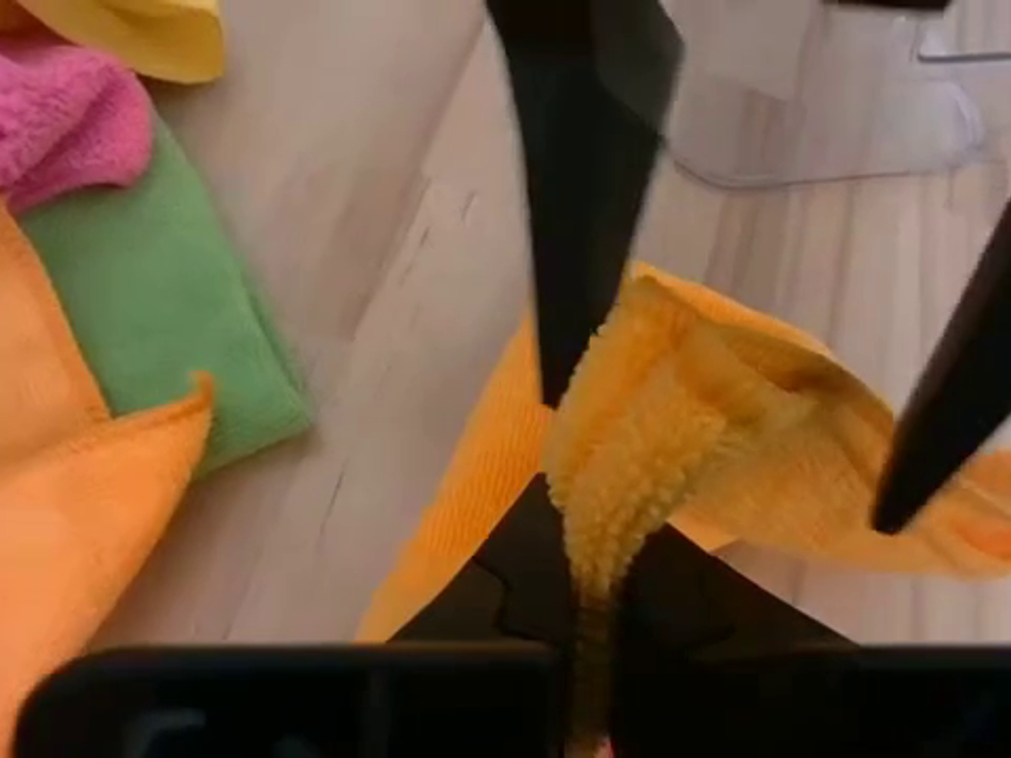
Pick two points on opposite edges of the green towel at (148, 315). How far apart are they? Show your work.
Actual size ≈ 4.9 cm
Edges: (83, 348), (242, 270)
Apparent size = √((242 - 83)² + (348 - 270)²) = 177 px
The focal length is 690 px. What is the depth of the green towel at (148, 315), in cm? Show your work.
Distance from the camera = focal length · actual size / apparent size = 690 · 4.9 / 177 = 19.1 cm
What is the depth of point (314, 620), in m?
0.196
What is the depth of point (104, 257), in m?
0.199
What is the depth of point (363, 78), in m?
0.267
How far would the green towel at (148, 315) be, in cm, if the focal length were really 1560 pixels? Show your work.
Distance from the camera = focal length · actual size / apparent size = 1560 · 4.9 / 177 = 43.2 cm
